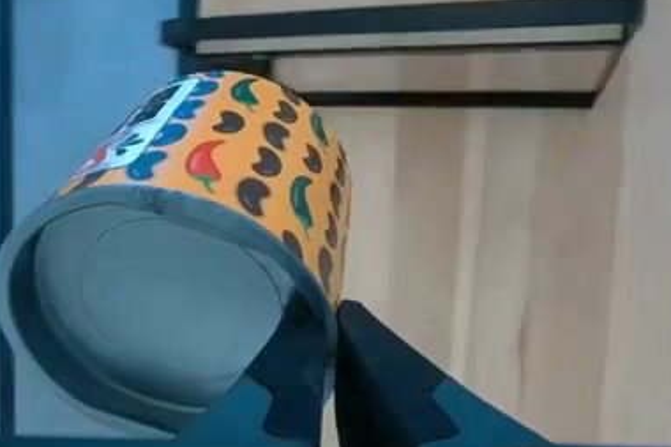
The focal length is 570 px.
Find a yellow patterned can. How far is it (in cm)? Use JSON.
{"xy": [154, 251], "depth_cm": 11.4}
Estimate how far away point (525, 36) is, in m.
0.223
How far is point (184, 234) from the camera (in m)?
0.111
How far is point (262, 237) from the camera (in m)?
0.092
